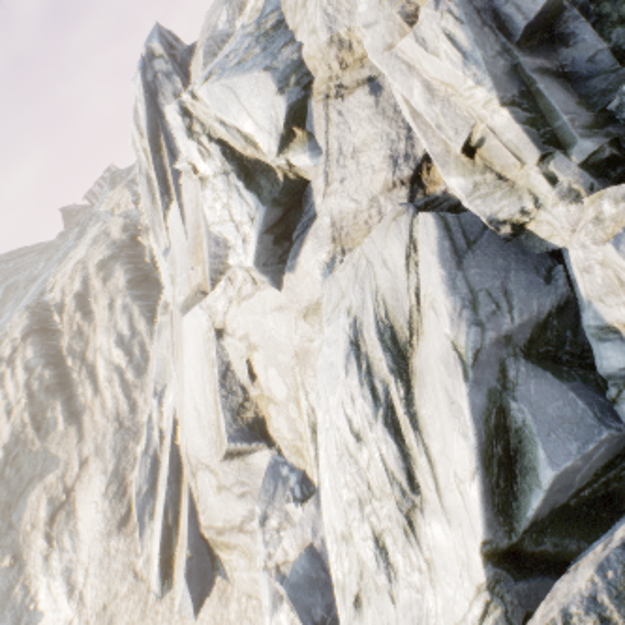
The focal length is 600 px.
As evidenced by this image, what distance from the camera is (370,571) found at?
826 cm

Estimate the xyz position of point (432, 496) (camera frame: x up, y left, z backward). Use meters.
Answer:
(-2.11, -1.43, -7.23)

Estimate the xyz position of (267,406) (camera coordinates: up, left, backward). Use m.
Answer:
(-2.01, 0.94, -13.96)

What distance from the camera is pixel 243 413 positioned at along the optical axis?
586 inches

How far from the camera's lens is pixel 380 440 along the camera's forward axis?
805 cm

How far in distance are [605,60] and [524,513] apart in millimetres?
4809

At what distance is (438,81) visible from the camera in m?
6.51

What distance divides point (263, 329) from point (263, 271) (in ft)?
5.54

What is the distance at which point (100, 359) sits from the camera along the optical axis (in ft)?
97.9

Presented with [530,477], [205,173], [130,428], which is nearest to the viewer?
[530,477]

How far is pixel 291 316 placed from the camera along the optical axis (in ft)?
41.5

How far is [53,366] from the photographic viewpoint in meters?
33.8

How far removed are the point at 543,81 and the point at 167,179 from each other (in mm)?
15193

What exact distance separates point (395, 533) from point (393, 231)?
13.6 feet

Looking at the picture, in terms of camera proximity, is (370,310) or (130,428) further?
(130,428)

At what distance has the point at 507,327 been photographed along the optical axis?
666 centimetres

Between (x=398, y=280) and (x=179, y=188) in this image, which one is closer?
(x=398, y=280)

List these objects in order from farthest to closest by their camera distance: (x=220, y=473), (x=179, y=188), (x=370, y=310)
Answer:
(x=179, y=188) → (x=220, y=473) → (x=370, y=310)

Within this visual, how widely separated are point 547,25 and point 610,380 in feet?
12.6

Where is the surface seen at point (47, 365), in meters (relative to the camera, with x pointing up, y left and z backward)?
(-2.52, 13.78, -34.03)

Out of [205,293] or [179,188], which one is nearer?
[205,293]

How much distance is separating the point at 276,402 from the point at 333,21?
7.93 meters

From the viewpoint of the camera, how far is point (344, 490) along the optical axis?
8.83 metres
